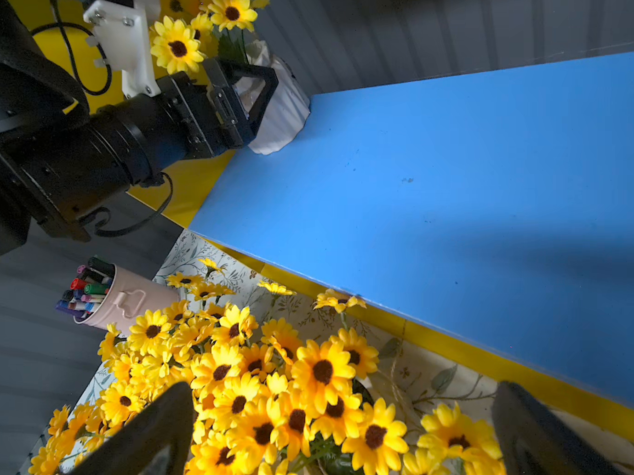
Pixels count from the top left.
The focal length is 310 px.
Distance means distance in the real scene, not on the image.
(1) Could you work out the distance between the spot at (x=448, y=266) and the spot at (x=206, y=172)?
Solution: around 32.6 centimetres
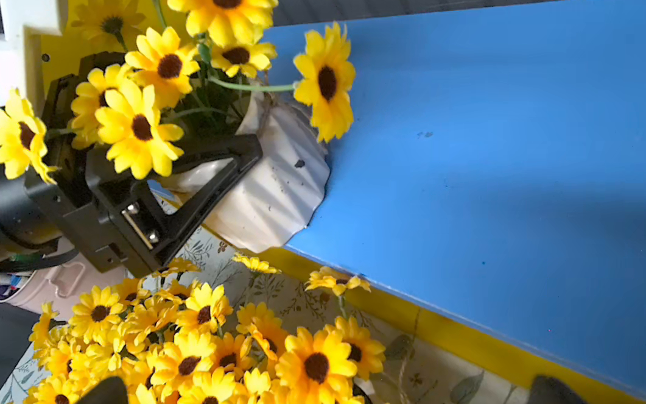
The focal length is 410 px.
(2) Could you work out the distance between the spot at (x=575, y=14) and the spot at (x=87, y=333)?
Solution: around 39.6 centimetres
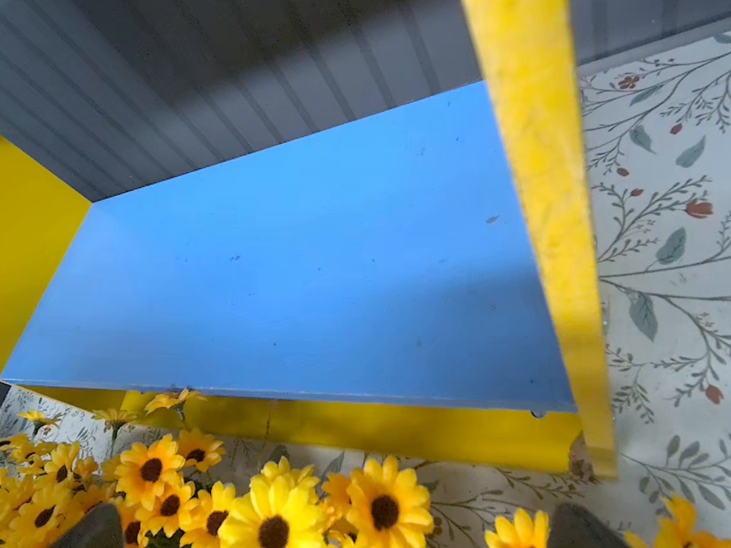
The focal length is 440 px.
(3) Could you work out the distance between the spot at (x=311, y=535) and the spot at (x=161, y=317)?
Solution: around 22.6 centimetres
